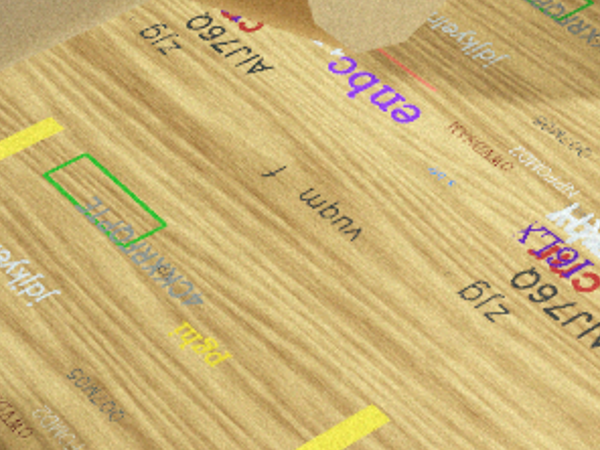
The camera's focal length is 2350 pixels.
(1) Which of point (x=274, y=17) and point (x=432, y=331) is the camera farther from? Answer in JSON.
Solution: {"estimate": "point (x=432, y=331)"}
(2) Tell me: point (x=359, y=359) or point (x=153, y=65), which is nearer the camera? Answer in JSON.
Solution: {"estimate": "point (x=359, y=359)"}
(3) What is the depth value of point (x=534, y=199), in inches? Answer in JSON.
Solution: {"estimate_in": 26}
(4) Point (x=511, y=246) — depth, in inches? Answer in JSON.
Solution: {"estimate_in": 25}
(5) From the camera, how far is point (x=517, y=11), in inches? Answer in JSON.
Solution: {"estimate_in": 28}
